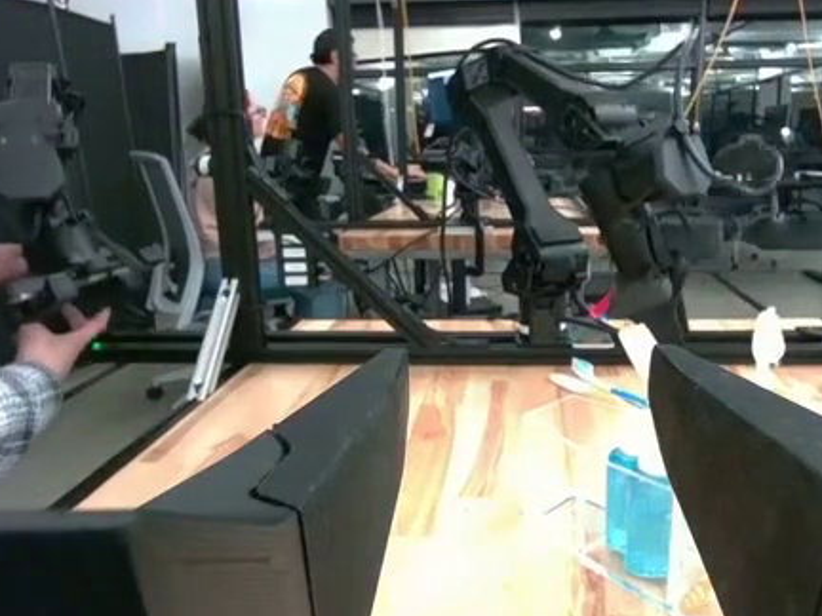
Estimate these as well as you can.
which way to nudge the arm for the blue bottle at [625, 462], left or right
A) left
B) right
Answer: B
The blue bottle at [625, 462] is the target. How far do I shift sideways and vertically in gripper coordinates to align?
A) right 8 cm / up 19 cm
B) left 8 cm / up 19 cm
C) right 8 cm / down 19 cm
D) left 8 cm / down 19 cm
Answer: C
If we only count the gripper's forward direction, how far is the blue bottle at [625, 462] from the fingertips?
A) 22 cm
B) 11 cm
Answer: A
